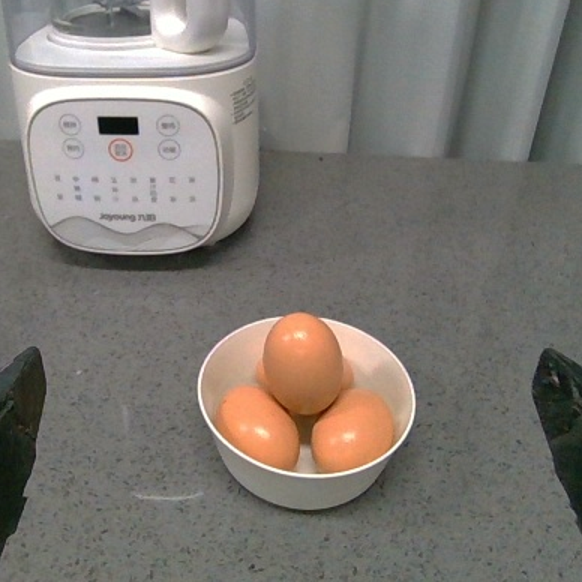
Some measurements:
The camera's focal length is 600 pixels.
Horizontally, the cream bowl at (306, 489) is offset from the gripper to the right.
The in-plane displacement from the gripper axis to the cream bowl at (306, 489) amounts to 30mm right and 187mm down.
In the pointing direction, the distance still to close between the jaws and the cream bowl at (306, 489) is 114mm.
